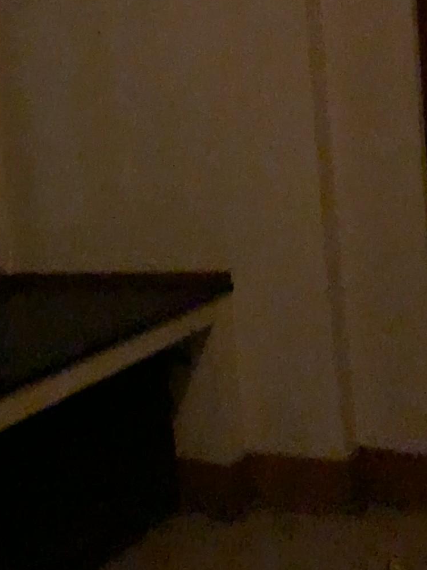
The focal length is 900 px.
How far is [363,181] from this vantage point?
345 centimetres

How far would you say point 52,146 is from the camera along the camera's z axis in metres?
3.77

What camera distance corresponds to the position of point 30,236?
3911 mm

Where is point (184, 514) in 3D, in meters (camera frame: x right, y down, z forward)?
(-0.12, 0.89, 3.63)

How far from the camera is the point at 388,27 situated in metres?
3.27

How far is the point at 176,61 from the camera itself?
3.47 meters

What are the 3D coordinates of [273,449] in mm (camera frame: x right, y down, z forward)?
(235, 646, 3670)

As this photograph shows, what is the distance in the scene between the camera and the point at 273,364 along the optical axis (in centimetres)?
360

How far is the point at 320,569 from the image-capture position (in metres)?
3.18

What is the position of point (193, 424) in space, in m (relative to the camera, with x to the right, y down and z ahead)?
(-0.08, 0.55, 3.63)

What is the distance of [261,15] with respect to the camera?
3290mm

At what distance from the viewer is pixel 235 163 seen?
11.4 ft
